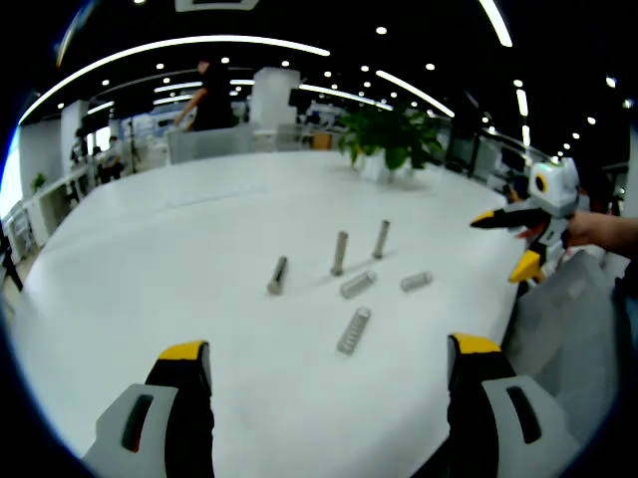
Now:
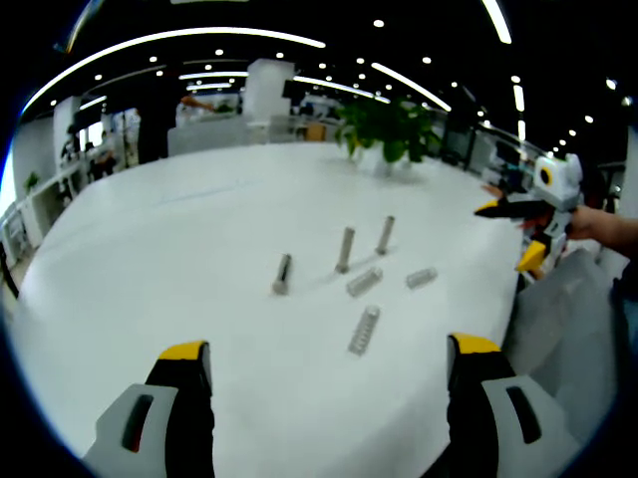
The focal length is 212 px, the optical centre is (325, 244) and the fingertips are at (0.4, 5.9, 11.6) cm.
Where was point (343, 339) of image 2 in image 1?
[334, 339]
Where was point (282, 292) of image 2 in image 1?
[277, 293]
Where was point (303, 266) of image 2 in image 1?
[299, 269]
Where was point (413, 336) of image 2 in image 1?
[405, 338]
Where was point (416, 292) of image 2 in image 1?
[410, 295]
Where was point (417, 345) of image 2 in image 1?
[409, 346]
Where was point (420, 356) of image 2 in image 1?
[412, 357]
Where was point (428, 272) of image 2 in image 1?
[424, 276]
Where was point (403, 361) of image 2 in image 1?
[394, 363]
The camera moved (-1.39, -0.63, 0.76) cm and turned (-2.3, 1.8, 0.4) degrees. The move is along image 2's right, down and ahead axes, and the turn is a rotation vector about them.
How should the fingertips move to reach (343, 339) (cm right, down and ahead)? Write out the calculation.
In image 1: (334, 339)
Lens distortion: too large to triangulate
Depth by eye ≈ 18.3 cm
Right of the camera ≈ 1.7 cm
Down from the camera ≈ 8.9 cm
From the fingertips = (right, down, depth) - fingertips = (1.7, 8.9, 18.3) - (0.4, 5.9, 11.6) = (1.3, 3.0, 6.7) cm
Between the fingers? no
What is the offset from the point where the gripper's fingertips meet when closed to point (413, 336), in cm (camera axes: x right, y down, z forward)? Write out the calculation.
In image 1: (405, 338)
Lens distortion: too large to triangulate
Depth by eye ≈ 18.9 cm
Right of the camera ≈ 9.0 cm
Down from the camera ≈ 9.4 cm
From the fingertips = (right, down, depth) - fingertips = (9.0, 9.4, 18.9) - (0.4, 5.9, 11.6) = (8.6, 3.5, 7.3) cm
Between the fingers? no
